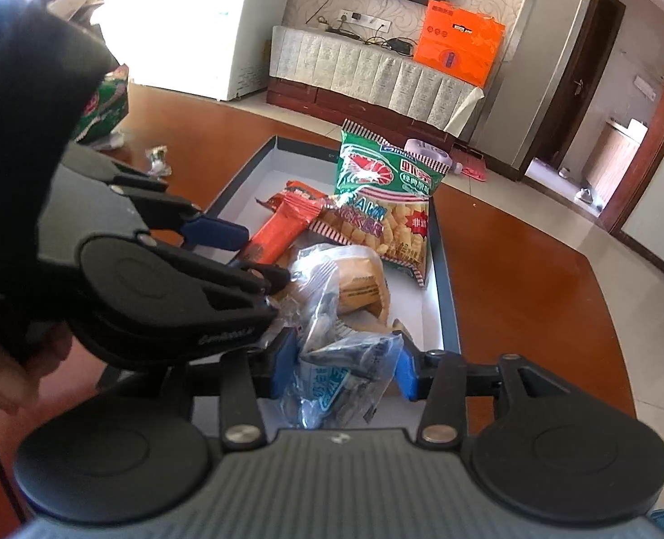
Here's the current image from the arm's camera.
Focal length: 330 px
Looking through the camera, the point at x=372, y=92 is about 1.65 m away.
The camera sees the point at x=556, y=133 at a depth of 2.63 m.
Measured from the camera, the point at x=252, y=207 is 0.29 m away.
In this image, the depth of the point at x=410, y=71 is roughly 1.49 m.
The camera sees the point at x=597, y=145 at a depth of 2.42 m.
